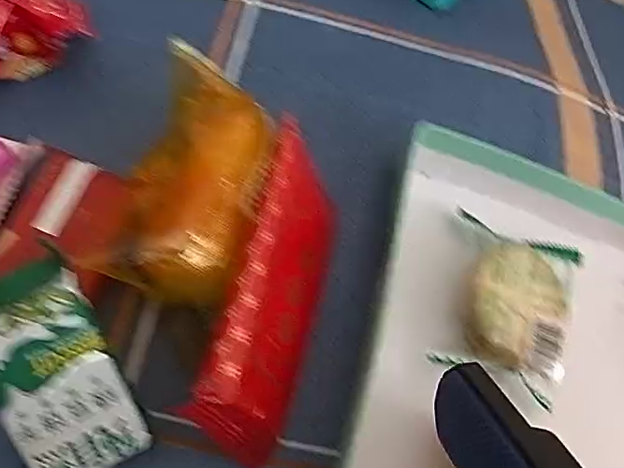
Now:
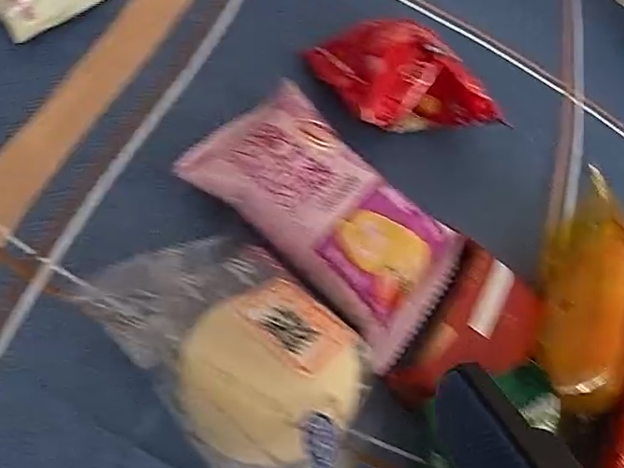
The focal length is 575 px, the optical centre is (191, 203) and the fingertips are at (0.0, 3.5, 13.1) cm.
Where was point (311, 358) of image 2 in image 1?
out of view
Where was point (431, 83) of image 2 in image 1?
[5, 22]
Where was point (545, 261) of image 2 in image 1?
[156, 154]
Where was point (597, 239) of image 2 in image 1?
[187, 111]
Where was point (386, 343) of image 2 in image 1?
out of view
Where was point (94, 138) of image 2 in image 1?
out of view
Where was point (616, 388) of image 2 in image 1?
[214, 263]
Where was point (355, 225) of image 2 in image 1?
out of view
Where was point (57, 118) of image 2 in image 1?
out of view
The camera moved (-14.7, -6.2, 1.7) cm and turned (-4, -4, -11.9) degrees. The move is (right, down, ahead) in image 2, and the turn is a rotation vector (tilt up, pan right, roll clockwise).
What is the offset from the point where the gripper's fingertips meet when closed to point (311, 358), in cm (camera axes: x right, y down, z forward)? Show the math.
In image 1: out of view, so can't triangulate
Depth ≈ 15.8 cm
Right of the camera ≈ 3.4 cm
Down from the camera ≈ 4.4 cm
From the fingertips = (right, down, depth) − fingertips = (3.4, 4.4, 15.8) − (0.0, 3.5, 13.1) = (3.4, 0.9, 2.7) cm
Between the fingers? no
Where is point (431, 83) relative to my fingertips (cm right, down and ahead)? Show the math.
In image 1: (5, 22)
Lens distortion: too large to triangulate
Depth ≈ 22.7 cm
Right of the camera ≈ 10.3 cm
Down from the camera ≈ -5.1 cm
From the fingertips = (right, down, depth) − fingertips = (10.3, -5.1, 22.7) − (0.0, 3.5, 13.1) = (10.3, -8.6, 9.6) cm
Between the fingers? no
